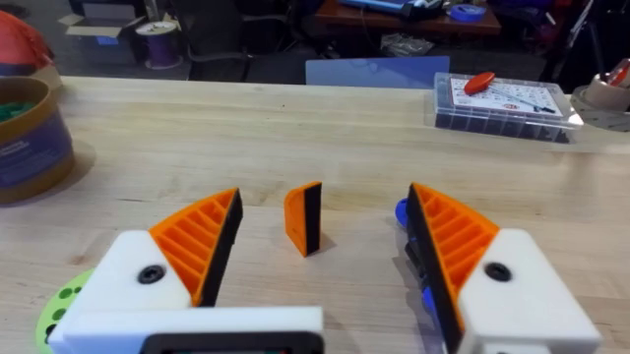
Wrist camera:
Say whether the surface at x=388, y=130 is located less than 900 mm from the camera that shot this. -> Yes.
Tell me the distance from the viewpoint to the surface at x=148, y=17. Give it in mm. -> 3014 mm.
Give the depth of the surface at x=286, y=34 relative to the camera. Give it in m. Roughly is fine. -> 2.07 m.
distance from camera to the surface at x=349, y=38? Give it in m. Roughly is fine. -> 1.47 m.
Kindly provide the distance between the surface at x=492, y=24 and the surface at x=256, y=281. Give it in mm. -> 1339 mm.
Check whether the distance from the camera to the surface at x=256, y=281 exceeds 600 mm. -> No.
